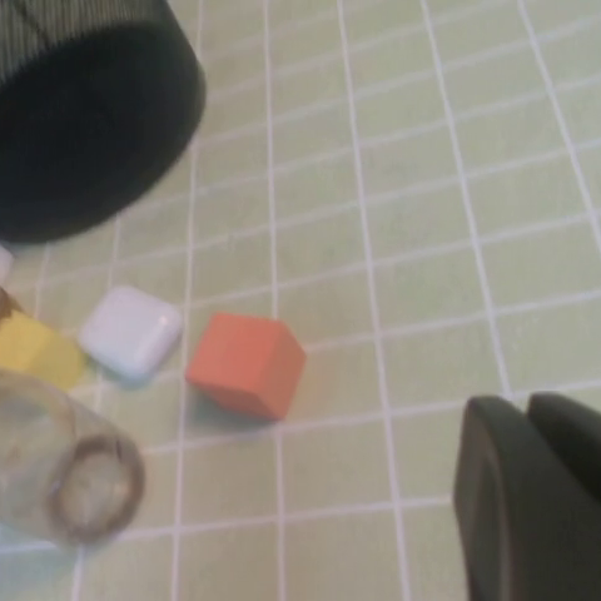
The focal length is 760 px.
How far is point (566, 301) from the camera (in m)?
0.31
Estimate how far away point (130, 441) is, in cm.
34.6
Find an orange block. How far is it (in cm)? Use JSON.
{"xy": [249, 359], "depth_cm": 30.8}
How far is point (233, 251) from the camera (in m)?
0.38
